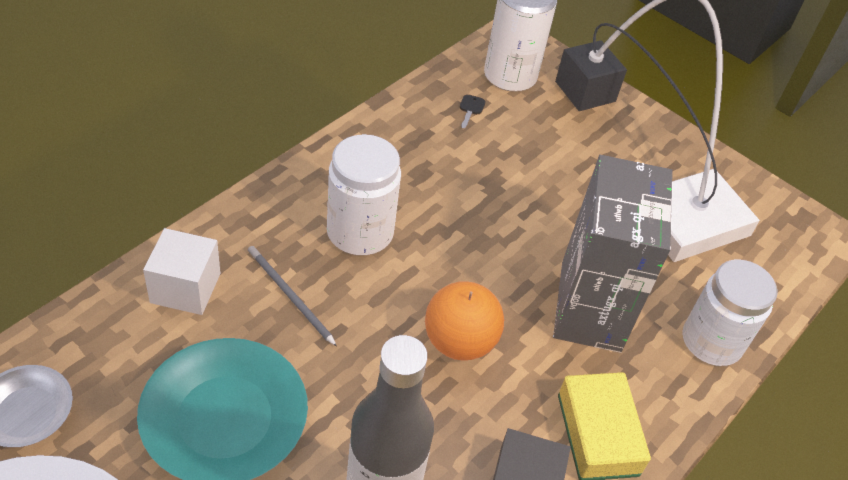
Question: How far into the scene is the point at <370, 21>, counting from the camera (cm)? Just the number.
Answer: 239.5

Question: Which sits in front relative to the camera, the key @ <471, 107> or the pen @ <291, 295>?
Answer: pen

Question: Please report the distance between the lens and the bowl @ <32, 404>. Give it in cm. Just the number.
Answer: 81.9

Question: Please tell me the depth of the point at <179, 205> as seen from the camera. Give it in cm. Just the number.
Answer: 194.9

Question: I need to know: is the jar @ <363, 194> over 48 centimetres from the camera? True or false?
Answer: true

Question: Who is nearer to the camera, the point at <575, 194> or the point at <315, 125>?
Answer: point at <575, 194>

